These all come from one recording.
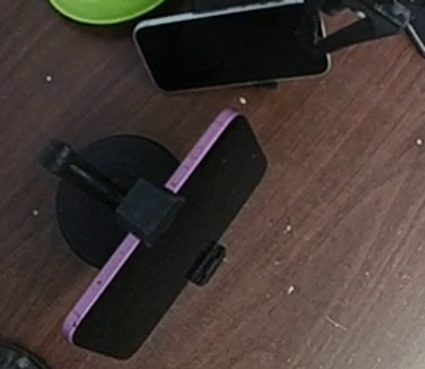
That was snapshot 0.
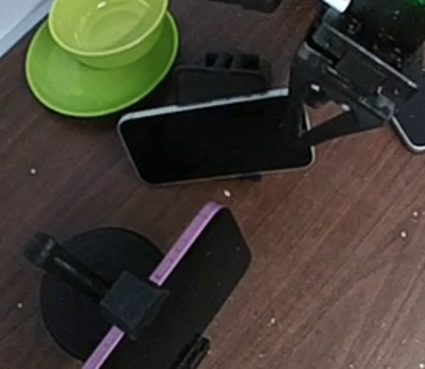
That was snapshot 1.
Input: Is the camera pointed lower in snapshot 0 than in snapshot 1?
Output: yes
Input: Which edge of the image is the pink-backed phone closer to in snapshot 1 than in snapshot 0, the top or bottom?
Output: bottom
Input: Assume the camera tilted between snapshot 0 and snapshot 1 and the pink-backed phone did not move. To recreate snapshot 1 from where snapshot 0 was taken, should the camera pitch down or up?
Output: up
